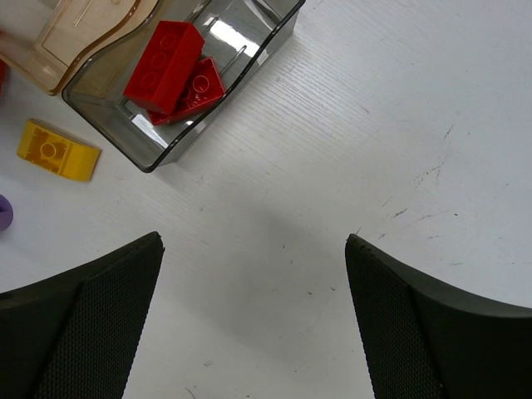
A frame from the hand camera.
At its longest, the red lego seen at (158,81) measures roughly 67 millimeters.
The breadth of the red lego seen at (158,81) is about 37 millimeters.
